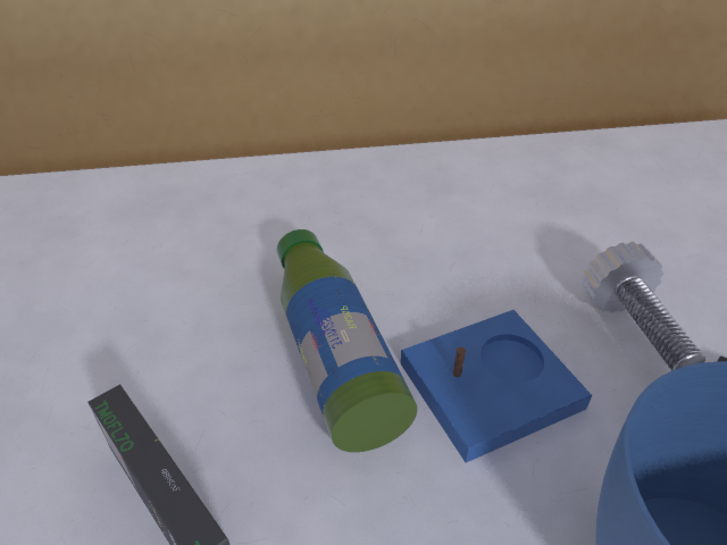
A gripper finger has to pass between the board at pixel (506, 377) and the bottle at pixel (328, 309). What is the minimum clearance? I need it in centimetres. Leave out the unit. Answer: 1.4
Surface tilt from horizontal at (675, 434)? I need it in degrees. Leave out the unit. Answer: 82
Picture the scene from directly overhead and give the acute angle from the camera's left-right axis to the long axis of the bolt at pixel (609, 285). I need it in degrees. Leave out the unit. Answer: 78
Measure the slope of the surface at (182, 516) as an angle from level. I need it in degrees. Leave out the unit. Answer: 0
